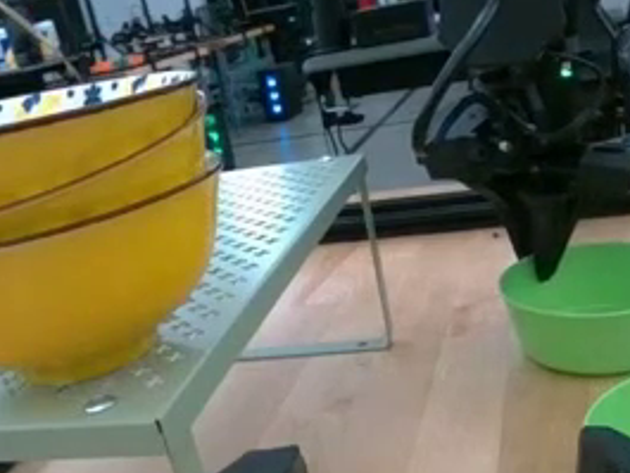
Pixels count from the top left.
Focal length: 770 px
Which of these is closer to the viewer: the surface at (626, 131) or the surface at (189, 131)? The surface at (189, 131)
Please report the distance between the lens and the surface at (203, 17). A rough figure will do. Roughly 4.63 metres
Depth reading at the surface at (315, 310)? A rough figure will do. Roughly 0.63 metres
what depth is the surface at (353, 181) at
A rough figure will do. Roughly 0.47 metres
